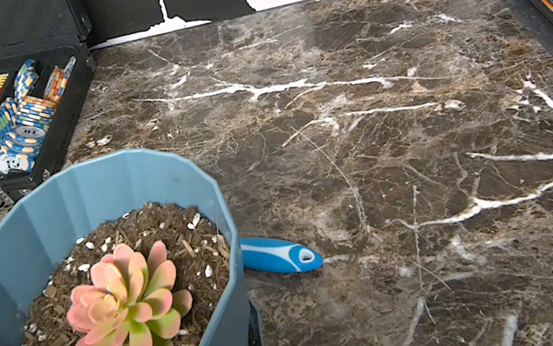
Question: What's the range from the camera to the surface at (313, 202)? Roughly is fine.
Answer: Approx. 35 cm.

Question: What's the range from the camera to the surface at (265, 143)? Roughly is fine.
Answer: Approx. 39 cm.

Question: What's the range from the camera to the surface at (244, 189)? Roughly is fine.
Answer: Approx. 36 cm.

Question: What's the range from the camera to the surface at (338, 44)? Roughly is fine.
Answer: Approx. 46 cm.

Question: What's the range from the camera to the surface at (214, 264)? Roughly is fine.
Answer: Approx. 22 cm.

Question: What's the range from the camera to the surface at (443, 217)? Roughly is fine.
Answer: Approx. 32 cm.

